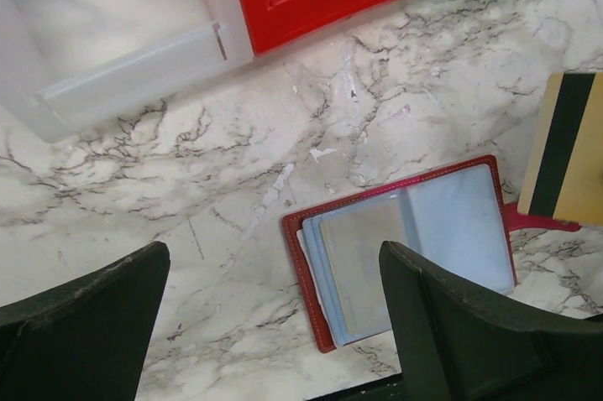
As a diptych made by cutting this image in two, which panel shows the gold credit card at x=589, y=140, right or left?
Answer: right
Dragging the gold credit card at x=589, y=140 to the right in the image: toward the centre or away from the centre?
Answer: away from the centre
